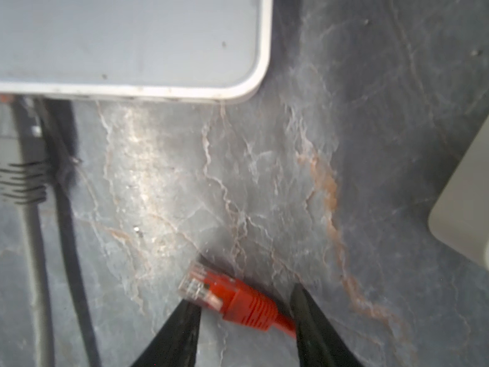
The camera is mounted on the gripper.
Laterally, the plug at column 231, row 299 lies away from the gripper tips by 0.5 centimetres to the left.
The TCP, moving up or down in the tool frame to center on the plug at column 231, row 299, needs to go 1.0 centimetres up.
The photo places the plug at column 231, row 299 at a depth of 8.4 centimetres.
